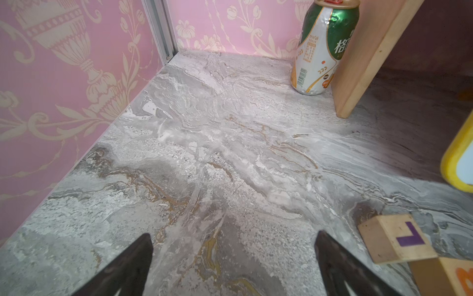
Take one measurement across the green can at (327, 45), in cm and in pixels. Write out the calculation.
Real size ≈ 6.2 cm
Endpoints: (301, 35), (344, 52)
Apparent size = √((344 − 301)² + (52 − 35)²) = 46 px
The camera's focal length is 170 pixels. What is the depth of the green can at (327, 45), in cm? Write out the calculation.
Depth = focal length × real size ÷ apparent size = 170 × 6.2 ÷ 46 = 22.9 cm
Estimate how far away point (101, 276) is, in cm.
6.4
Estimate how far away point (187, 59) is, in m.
0.37
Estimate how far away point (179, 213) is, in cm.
17.1
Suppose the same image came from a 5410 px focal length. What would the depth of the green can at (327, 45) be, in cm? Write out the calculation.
Depth = focal length × real size ÷ apparent size = 5410 × 6.2 ÷ 46 = 729.2 cm
